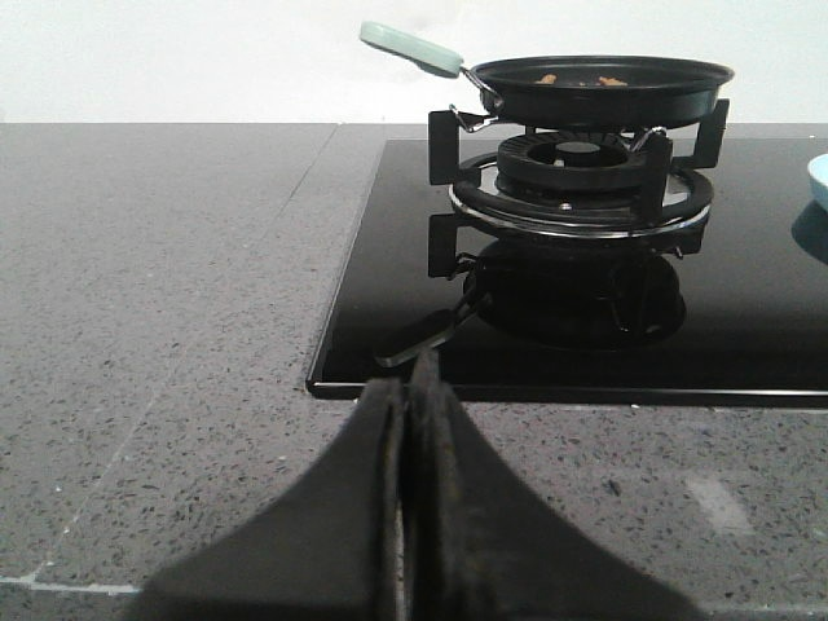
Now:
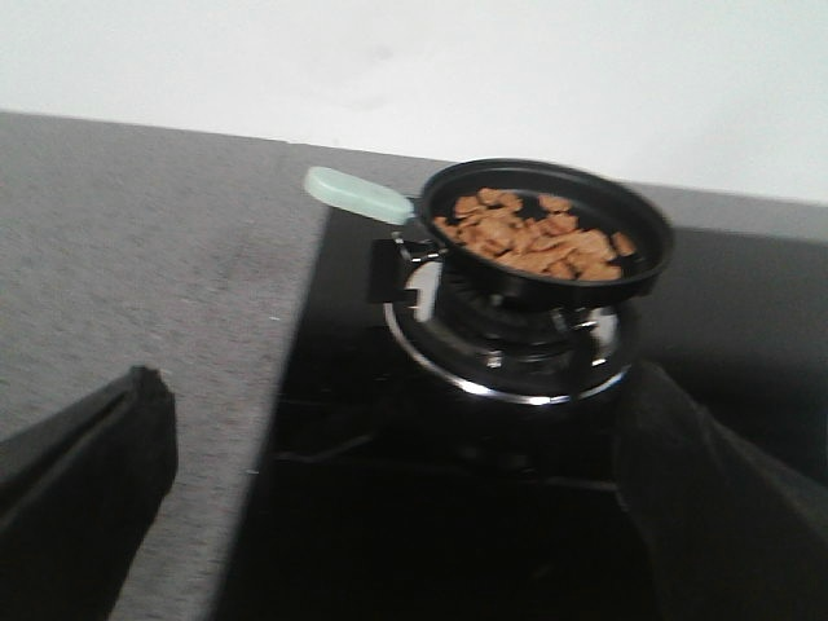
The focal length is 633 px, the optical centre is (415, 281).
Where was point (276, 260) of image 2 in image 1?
[338, 183]
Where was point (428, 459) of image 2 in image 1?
[511, 277]
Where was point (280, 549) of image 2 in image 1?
[371, 334]
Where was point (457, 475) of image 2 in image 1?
[542, 285]
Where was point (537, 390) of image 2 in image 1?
[615, 221]
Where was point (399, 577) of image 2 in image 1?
[496, 345]
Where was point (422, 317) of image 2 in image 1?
[486, 190]
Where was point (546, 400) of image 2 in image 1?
[627, 234]
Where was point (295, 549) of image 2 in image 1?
[387, 333]
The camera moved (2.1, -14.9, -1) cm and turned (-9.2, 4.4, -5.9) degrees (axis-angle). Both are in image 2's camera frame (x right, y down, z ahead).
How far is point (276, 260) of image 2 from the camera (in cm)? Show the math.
Same point in image 1: (338, 183)
Lens distortion: small
Corrected for the turn = (338, 183) rotated by (9.2, -4.4, 5.9) degrees = (300, 63)
Shift in y = 63 - 260 = -197 px
Pixels from centre = 63 - 281 = -218 px
Depth = (focal length × move down - pixels from centre × move ahead) / shift = (633 × (-14.9) - (-218) × (-1)) / (-197) = (-9431.7 - 218) / (-197) = -9649.7 / (-197) = 49.0 cm
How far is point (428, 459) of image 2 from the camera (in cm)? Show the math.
Same point in image 1: (511, 277)
Lens distortion: small
Corrected for the turn = (511, 277) rotated by (9.2, -4.4, 5.9) degrees = (468, 182)
Shift in y = 182 - 459 = -277 px
Pixels from centre = 182 - 281 = -99 px
Depth = (focal length × move down - pixels from centre × move ahead) / shift = (633 × (-14.9) - (-99) × (-1)) / (-277) = (-9431.7 - 99) / (-277) = -9530.7 / (-277) = 34.4 cm
